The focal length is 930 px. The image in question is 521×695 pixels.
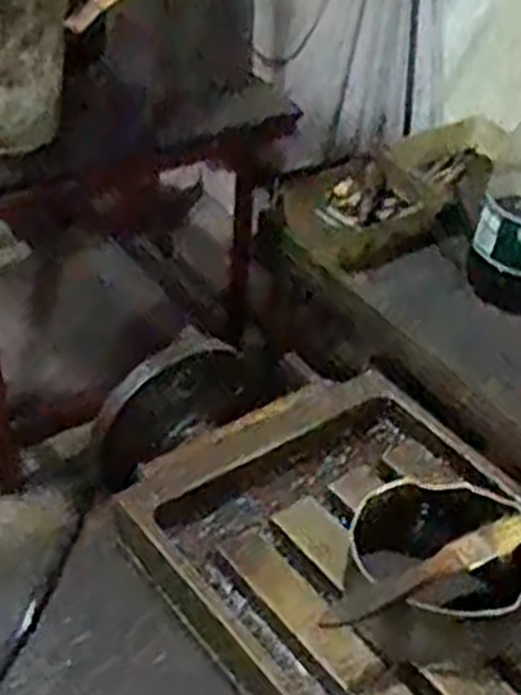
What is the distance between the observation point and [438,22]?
206.1cm

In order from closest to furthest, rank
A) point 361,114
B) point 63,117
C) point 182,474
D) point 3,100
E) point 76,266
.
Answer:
point 182,474
point 3,100
point 63,117
point 76,266
point 361,114

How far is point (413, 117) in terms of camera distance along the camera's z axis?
2136mm

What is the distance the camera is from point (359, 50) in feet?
6.96

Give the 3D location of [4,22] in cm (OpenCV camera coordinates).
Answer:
(-33.1, -41.3, 126.0)

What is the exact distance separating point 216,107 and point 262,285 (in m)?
0.43

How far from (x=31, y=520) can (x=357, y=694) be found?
4.304 ft

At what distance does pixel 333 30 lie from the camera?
210.2cm

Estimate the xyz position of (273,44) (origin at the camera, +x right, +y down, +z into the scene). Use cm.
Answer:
(2.7, -64.3, 211.7)

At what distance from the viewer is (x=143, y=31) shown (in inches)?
57.85

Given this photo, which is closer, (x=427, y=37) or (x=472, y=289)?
(x=472, y=289)

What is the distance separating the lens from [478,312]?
1.55 m

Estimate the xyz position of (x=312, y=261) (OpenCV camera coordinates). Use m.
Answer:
(0.089, -0.144, 1.644)

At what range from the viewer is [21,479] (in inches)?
70.59

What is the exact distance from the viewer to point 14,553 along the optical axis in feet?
5.55

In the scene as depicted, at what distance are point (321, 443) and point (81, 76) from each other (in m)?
0.96

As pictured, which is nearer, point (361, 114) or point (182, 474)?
point (182, 474)

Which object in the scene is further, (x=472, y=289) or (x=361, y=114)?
(x=361, y=114)

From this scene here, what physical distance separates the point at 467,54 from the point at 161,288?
79.8 centimetres

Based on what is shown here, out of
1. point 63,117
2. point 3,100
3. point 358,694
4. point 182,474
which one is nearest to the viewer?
point 358,694

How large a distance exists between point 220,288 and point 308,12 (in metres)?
0.61

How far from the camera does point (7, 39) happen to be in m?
1.27

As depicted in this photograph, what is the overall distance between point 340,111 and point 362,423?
156.3cm
